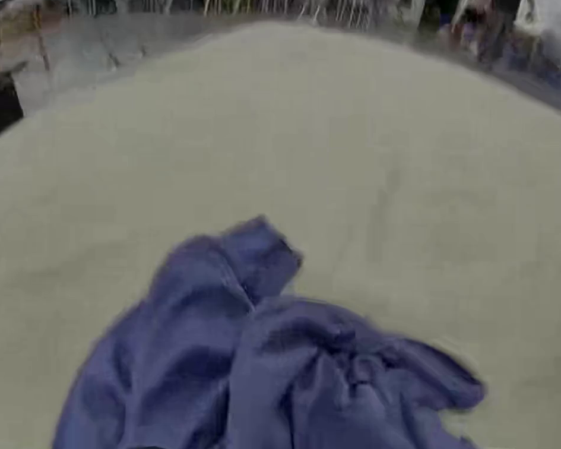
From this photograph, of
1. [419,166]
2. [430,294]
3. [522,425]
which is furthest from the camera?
[419,166]

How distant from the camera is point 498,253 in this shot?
0.293 m

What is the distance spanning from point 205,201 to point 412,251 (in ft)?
0.652

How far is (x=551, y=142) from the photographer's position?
0.564 metres

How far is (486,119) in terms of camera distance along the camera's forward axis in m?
0.568

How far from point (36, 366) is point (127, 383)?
0.264 ft

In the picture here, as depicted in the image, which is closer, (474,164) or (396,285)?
(396,285)

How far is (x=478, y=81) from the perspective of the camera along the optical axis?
0.788 metres

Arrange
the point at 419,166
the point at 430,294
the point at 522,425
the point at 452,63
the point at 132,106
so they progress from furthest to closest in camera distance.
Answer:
the point at 452,63 > the point at 132,106 > the point at 419,166 > the point at 430,294 > the point at 522,425

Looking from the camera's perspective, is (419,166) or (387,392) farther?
(419,166)

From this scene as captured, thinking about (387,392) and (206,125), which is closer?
(387,392)

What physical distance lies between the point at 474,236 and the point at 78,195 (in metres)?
0.420

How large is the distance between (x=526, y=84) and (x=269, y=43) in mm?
4647

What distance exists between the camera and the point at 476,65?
358.1 centimetres

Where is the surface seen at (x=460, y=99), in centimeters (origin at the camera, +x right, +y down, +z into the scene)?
(36.7, -28.6, 63.1)

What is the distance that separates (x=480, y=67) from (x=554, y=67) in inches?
92.24

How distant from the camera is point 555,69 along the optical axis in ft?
13.897

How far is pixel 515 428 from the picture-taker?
0.165m

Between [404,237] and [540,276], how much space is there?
0.155 metres

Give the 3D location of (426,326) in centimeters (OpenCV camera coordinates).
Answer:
(10.9, 7.4, 22.8)

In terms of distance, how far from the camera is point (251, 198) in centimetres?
32.7

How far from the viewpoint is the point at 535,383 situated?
18.9 centimetres

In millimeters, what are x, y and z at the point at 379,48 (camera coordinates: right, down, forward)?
(256, -513, 867)
